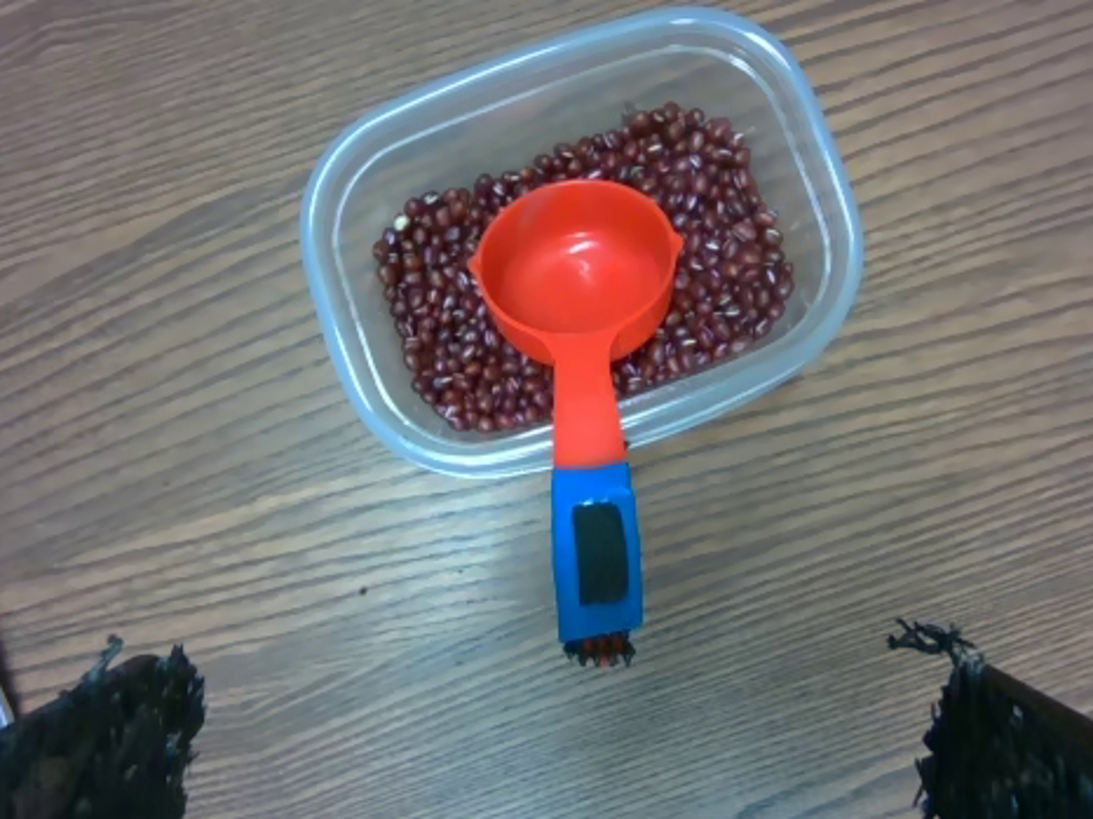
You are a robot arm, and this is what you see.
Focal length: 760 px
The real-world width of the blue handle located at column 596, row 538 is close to 2.2 cm.
